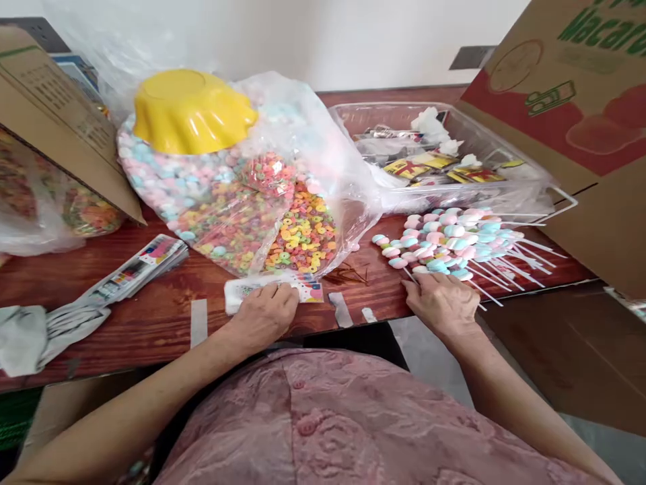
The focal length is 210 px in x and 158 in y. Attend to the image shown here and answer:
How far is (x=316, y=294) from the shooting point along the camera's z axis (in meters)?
0.348

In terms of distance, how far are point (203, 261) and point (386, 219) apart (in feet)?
1.330

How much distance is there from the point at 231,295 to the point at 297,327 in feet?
0.427

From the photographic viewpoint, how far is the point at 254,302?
0.911 feet

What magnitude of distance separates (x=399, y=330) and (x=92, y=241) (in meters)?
1.099

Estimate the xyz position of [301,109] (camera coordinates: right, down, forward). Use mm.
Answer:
(-49, -379, 460)

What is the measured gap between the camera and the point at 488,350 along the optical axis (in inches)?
11.70

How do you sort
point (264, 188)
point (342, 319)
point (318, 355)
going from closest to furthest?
1. point (318, 355)
2. point (342, 319)
3. point (264, 188)

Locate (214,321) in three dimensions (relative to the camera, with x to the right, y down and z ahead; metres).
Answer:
(-0.175, 0.170, 0.323)

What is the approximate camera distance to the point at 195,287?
0.353 meters

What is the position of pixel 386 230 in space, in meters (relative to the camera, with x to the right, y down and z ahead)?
(0.137, -0.033, 0.480)

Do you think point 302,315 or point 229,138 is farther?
point 229,138

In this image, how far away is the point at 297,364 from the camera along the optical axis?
27.1 centimetres

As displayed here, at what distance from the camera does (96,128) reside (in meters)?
0.371

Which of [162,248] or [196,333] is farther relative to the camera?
[162,248]

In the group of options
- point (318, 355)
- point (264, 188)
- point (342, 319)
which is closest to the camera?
point (318, 355)

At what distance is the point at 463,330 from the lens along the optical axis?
303mm

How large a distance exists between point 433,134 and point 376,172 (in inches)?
10.12

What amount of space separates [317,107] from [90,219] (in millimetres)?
547

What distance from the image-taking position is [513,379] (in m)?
0.275

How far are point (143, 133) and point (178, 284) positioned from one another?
394 millimetres

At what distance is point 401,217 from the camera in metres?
0.511

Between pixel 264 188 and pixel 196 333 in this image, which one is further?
pixel 264 188
